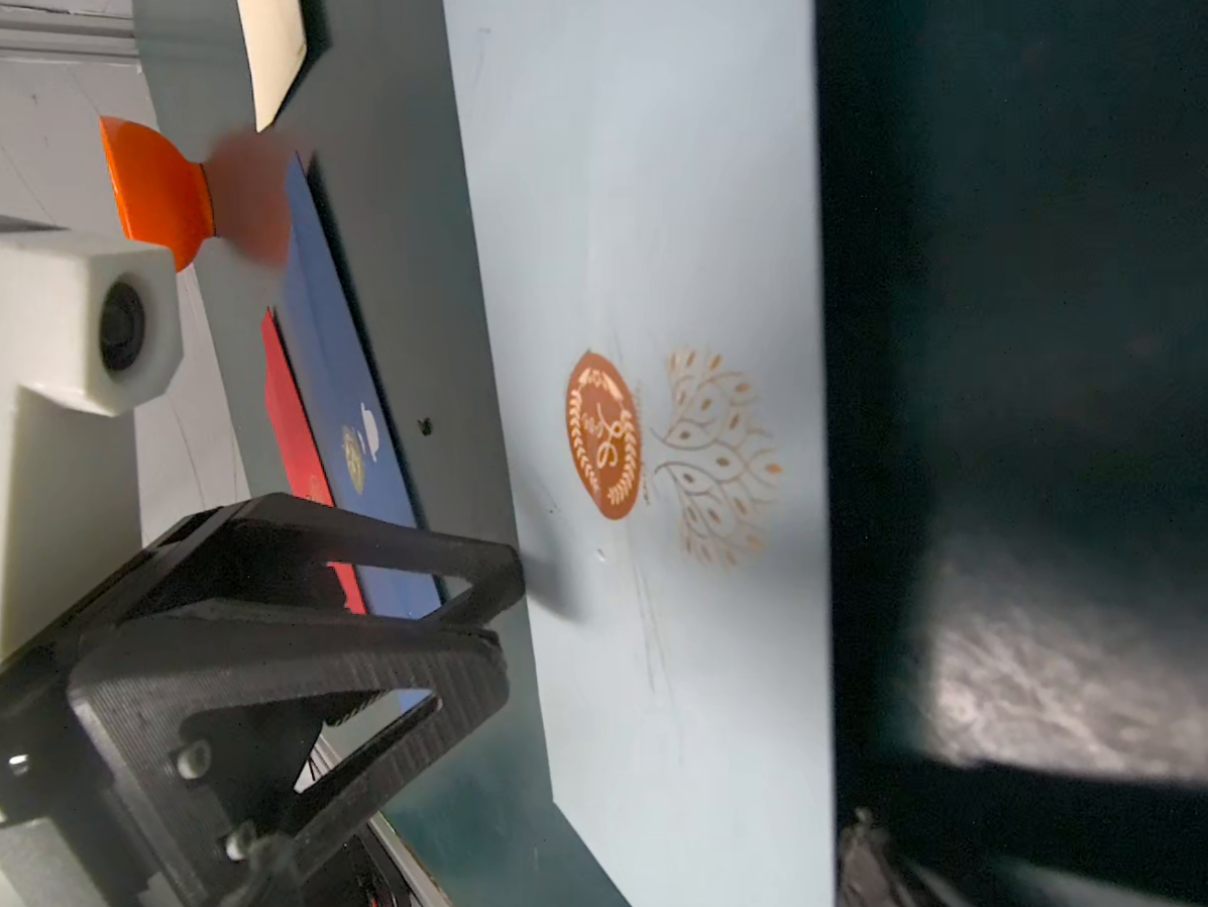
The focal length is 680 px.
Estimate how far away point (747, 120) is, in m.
0.093
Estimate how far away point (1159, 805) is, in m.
0.071
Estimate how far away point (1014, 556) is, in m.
0.078
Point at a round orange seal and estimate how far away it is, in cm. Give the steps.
Pixel: (600, 412)
Edge pixels: (594, 353), (613, 518)
Size in pixels = √((613 - 594)² + (518 - 353)²) = 166 px
Physical size ≈ 3.2 cm
Depth = focal length × physical size / size in pixels = 680 × 3.2 / 166 = 13.1 cm
